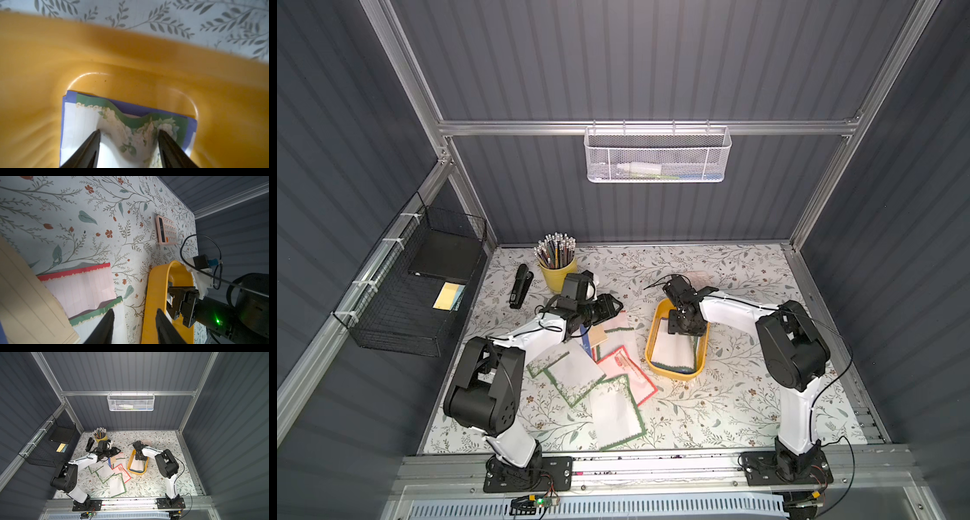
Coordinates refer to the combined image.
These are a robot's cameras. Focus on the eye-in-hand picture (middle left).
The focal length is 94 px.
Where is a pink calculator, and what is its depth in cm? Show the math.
Location: (166, 229)
Edges: (165, 218), (168, 244)
Size in the image = √((168 − 165)² + (244 − 218)²) = 26 px
Actual size ≈ 8.6 cm
Distance from the camera = focal length × actual size / size in the image = 94 × 8.6 / 26 = 31.1 cm
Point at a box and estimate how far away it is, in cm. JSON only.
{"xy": [157, 286], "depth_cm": 21.2}
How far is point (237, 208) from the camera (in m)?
0.53
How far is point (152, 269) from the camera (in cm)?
25.1
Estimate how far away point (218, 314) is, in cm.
18.3
